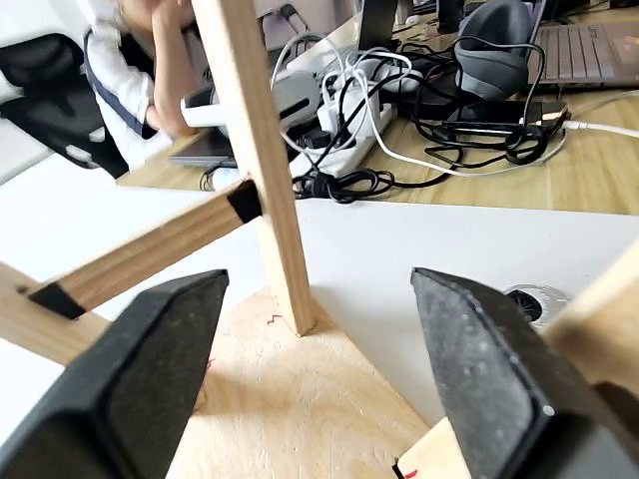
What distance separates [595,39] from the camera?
54.7 centimetres

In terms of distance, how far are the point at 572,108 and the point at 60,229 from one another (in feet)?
2.694

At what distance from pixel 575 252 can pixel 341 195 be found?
9.28 inches

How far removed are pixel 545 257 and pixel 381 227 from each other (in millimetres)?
146

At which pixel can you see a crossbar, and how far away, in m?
[139, 258], 0.164 m

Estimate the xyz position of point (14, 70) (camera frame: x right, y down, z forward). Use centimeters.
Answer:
(-105.3, -64.6, 101.0)

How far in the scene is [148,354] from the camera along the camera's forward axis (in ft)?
0.199

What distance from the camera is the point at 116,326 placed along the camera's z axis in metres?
0.064

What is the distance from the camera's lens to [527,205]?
1.019ft

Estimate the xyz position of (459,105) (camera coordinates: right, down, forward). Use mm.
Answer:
(217, -236, 471)

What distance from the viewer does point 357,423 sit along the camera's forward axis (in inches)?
7.67

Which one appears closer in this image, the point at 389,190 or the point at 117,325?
the point at 117,325

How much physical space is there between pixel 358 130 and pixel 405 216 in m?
0.174

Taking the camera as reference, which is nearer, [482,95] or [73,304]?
[73,304]

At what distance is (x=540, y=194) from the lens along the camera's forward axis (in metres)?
0.316

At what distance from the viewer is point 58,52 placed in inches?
44.16

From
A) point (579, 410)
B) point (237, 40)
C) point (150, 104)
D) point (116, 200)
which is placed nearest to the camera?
point (579, 410)

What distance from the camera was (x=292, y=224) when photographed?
194mm
